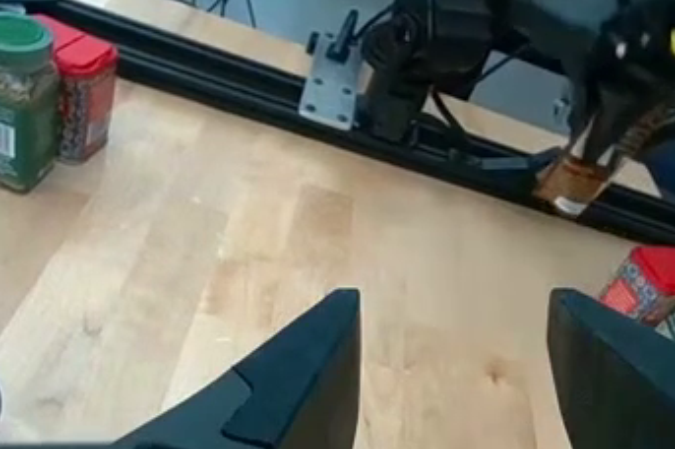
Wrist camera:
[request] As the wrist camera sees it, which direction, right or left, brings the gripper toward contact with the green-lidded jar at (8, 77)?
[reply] Left
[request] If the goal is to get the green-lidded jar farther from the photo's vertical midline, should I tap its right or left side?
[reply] Right
